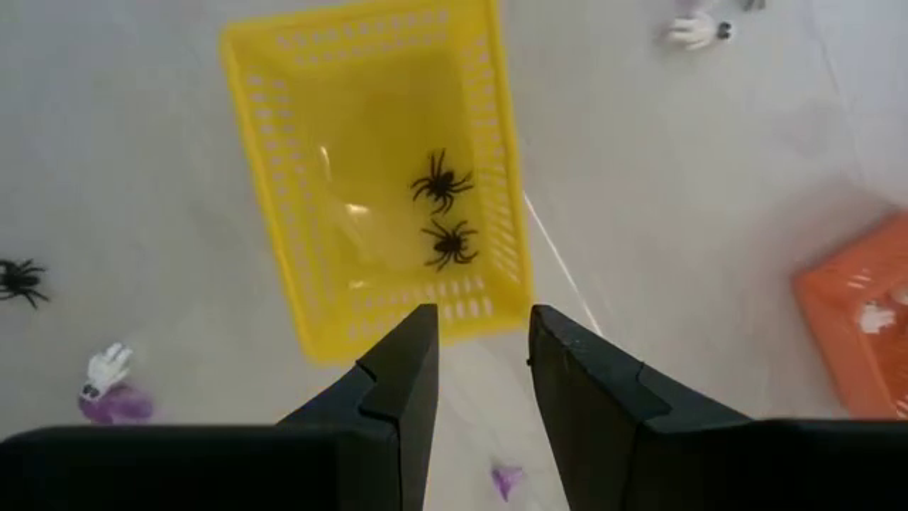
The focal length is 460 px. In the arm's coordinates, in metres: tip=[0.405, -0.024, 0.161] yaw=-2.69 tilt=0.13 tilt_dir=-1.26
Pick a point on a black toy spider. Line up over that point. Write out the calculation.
Black toy spider: at (440, 185)
Spot straight below the gripper: (464, 224)
Offset right in the picture ≈ -0.013 m
Offset up in the picture ≈ 0.022 m
Picture right, in the arm's axes = (cos(yaw), sin(yaw)) = (cos(-2.69), sin(-2.69)) = (-0.900, -0.436)
Picture up, in the arm's axes = (-sin(yaw), cos(yaw)) = (0.436, -0.900)
Move = offset right × picture right + offset up × picture up = -0.013 × (-0.900, -0.436) + 0.022 × (0.436, -0.900) = (0.021, -0.014) m
Goal = tip + move = (0.405, -0.024) + (0.021, -0.014) = (0.426, -0.038) m
Length of the move = √(0.021² + (-0.014)²) = 0.025 m
Lined up before the move (within 0.02 m)? 0.025 ≥ 0.02, so no
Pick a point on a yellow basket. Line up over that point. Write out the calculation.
Yellow basket: at (371, 80)
Spot straight below the gripper: (464, 224)
Offset right in the picture ≈ -0.049 m
Offset up in the picture ≈ 0.076 m
Picture right, in the arm's axes = (cos(yaw), sin(yaw)) = (cos(-2.69), sin(-2.69)) = (-0.900, -0.436)
Picture up, in the arm's axes = (-sin(yaw), cos(yaw)) = (0.436, -0.900)
Move = offset right × picture right + offset up × picture up = -0.049 × (-0.900, -0.436) + 0.076 × (0.436, -0.900) = (0.077, -0.047) m
Goal = tip + move = (0.405, -0.024) + (0.077, -0.047) = (0.482, -0.071) m
Length of the move = √(0.077² + (-0.047)²) = 0.090 m
Lined up before the move (within 0.02 m)? 0.090 ≥ 0.02, so no
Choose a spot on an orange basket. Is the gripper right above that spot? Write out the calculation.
Orange basket: at (856, 281)
Spot straight below the gripper: (464, 224)
Offset right in the picture ≈ 0.228 m
Offset up in the picture ≈ -0.032 m
Picture right, in the arm's axes = (cos(yaw), sin(yaw)) = (cos(-2.69), sin(-2.69)) = (-0.900, -0.436)
Picture up, in the arm's axes = (-sin(yaw), cos(yaw)) = (0.436, -0.900)
Move = offset right × picture right + offset up × picture up = 0.228 × (-0.900, -0.436) + (-0.032) × (0.436, -0.900) = (-0.219, -0.071) m
Goal = tip + move = (0.405, -0.024) + (-0.219, -0.071) = (0.186, -0.095) m
Length of the move = √((-0.219)² + (-0.071)²) = 0.230 m
Lined up (within 0.02 m)? 0.230 ≥ 0.02, so no
